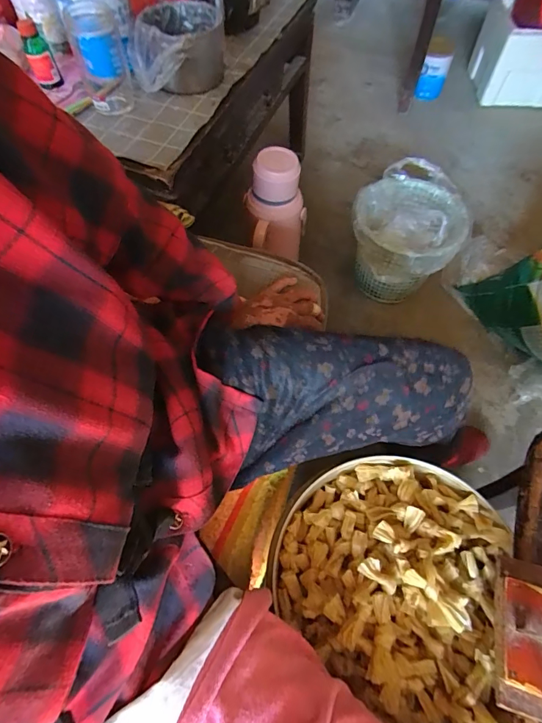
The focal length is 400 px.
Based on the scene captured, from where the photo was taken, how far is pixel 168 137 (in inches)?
25.98

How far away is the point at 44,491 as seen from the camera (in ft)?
0.69

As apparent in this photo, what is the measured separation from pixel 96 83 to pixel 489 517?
95.2cm

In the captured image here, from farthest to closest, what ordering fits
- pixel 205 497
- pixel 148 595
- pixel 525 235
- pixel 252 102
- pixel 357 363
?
pixel 525 235 → pixel 252 102 → pixel 357 363 → pixel 205 497 → pixel 148 595

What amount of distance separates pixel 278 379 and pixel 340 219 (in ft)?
3.28

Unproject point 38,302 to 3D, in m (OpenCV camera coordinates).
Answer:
(-0.131, -0.034, 0.223)

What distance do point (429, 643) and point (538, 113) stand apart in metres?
1.86

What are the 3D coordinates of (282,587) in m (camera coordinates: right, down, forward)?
(0.013, 0.274, 0.505)

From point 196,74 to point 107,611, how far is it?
823mm

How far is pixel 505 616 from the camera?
1.223 ft

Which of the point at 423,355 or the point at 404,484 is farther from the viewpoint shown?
the point at 404,484

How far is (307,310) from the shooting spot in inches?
23.14

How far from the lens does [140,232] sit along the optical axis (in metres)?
0.38

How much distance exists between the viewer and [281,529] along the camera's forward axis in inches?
20.37

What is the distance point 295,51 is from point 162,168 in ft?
2.39

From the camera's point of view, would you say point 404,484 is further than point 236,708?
Yes

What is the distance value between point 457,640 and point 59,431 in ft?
1.65

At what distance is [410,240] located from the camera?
94.4cm

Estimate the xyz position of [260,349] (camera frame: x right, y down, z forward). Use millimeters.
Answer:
(-11, -16, 438)

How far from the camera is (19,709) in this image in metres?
0.23

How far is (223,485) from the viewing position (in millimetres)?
422

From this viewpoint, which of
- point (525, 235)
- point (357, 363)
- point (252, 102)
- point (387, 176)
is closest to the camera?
point (357, 363)
